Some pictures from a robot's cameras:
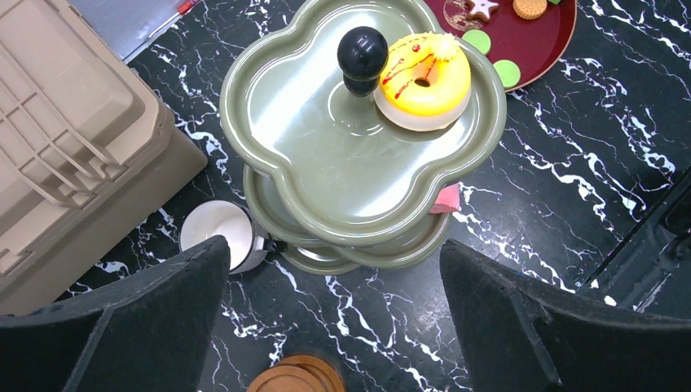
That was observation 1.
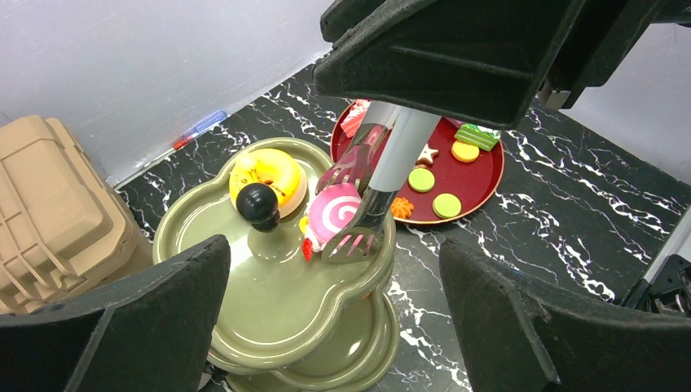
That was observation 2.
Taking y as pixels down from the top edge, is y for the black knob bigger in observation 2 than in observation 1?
Yes.
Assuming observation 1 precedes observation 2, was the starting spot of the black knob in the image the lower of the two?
No.
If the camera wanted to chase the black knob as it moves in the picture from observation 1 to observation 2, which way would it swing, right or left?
Left.
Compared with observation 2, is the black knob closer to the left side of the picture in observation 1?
No.
